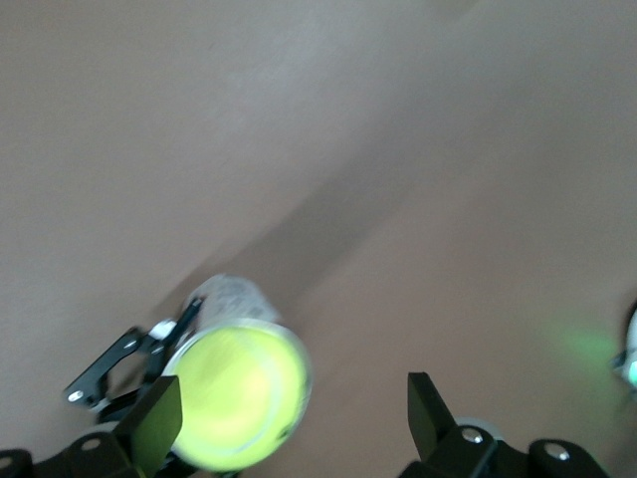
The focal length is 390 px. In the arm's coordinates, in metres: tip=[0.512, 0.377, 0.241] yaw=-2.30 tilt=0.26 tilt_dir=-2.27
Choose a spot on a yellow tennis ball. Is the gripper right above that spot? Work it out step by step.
Yellow tennis ball: pixel (242, 370)
Where the gripper would land: (272, 329)
Error right in the image ≈ -0.019 m
Error up in the image ≈ -0.022 m
Image right, in the arm's axes = (cos(yaw), sin(yaw)) = (cos(-2.30), sin(-2.30)) = (-0.666, -0.746)
Image up, in the arm's axes = (-sin(yaw), cos(yaw)) = (0.746, -0.666)
Move = error right * image right + error up * image up = -0.019 * (-0.666, -0.746) + (-0.022) * (0.746, -0.666) = (-0.004, 0.029) m
Goal = tip + move = (0.512, 0.377) + (-0.004, 0.029) = (0.508, 0.406) m
Length of the move = sqrt((-0.004)^2 + 0.029^2) = 0.029 m
Lined up (within 0.02 m)? 0.029 >= 0.02, so no
